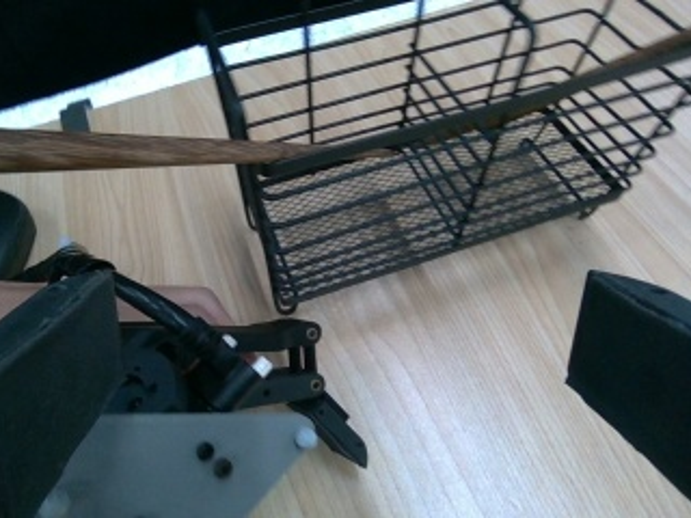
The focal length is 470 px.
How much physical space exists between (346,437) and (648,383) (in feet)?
0.49

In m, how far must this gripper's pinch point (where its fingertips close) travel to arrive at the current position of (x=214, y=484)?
0.06

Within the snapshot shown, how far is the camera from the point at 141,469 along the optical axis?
0.12 metres

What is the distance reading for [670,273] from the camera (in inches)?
11.23

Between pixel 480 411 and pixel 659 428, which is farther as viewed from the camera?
pixel 480 411

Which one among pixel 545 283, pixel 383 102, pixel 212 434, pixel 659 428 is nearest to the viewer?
pixel 659 428

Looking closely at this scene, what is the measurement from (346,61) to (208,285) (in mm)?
225

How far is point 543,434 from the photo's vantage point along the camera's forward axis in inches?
9.22

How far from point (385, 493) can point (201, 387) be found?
0.373ft

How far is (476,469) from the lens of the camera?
0.739 ft

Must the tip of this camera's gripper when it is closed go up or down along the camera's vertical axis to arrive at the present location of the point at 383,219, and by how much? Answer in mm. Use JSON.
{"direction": "up", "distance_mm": 29}

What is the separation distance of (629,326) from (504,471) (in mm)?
171

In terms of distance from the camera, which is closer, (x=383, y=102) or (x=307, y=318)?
(x=307, y=318)

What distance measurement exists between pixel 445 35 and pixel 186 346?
0.36 metres

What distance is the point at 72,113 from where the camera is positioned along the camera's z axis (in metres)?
0.36

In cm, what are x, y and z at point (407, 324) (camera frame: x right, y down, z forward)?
(3.3, 3.6, 26.5)

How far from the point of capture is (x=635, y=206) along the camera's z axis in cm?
31.2

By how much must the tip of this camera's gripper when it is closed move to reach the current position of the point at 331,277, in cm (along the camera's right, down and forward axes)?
(-0.6, 0.1, 14.3)

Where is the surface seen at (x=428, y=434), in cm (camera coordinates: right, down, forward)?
(4.0, 8.6, 23.3)

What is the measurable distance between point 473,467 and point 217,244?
0.19 meters

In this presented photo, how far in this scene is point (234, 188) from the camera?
0.32 meters

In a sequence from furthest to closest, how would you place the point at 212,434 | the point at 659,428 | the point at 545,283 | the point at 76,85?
the point at 76,85, the point at 545,283, the point at 212,434, the point at 659,428

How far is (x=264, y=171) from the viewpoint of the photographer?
154mm

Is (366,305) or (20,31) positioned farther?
(20,31)

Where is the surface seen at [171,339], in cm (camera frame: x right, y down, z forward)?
(-5.8, 2.7, 15.0)

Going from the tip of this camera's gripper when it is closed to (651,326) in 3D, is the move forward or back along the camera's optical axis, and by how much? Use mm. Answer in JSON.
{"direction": "back", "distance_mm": 35}

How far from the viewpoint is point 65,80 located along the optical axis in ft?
3.29
